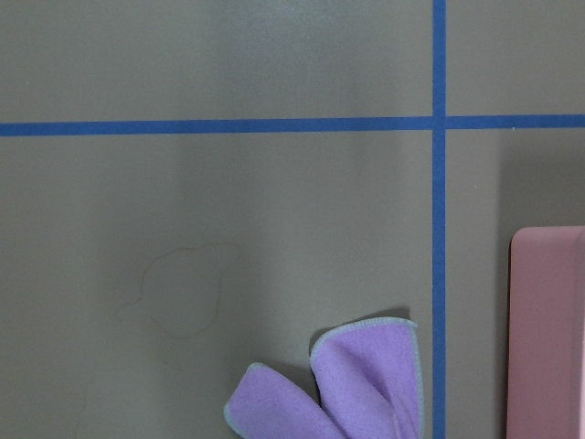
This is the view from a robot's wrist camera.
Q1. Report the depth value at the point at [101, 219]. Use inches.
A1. 12.8 inches.

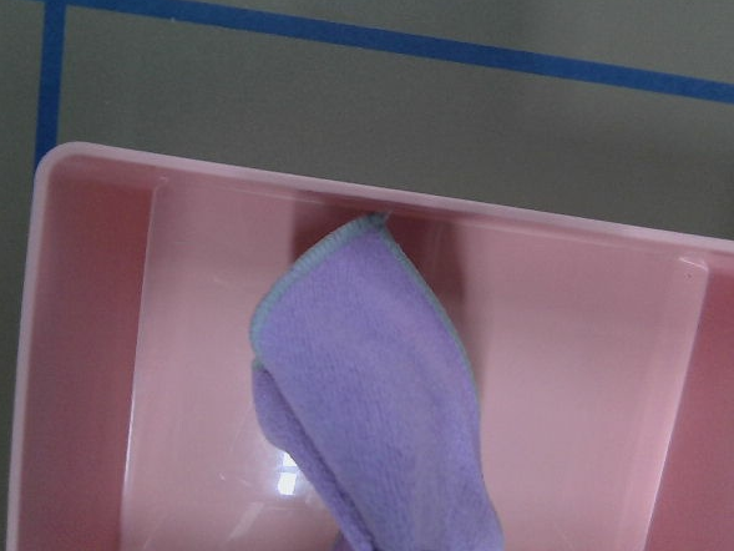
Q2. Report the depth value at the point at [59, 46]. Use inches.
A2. 11.0 inches.

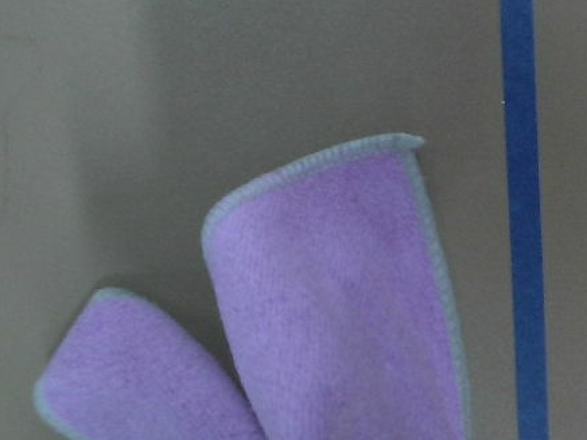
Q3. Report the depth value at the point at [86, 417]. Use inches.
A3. 7.9 inches.

